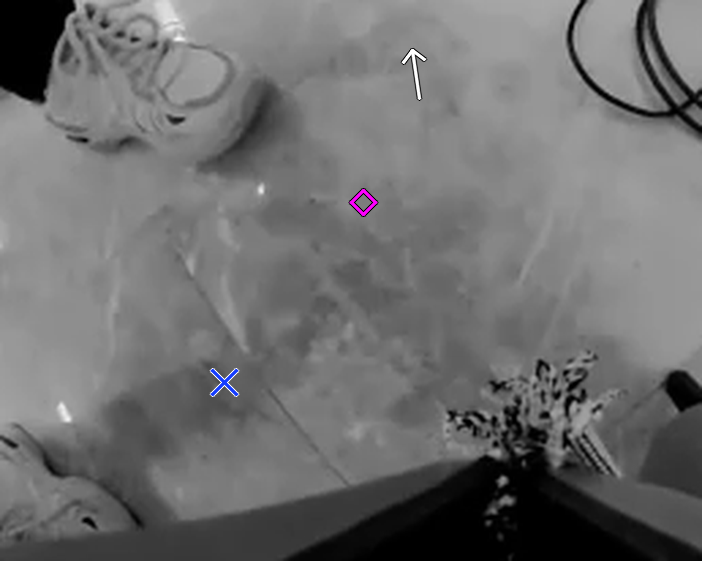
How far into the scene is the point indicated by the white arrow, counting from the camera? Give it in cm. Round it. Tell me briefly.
35 cm from the camera.

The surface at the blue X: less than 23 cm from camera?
no

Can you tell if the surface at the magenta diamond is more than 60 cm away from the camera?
no

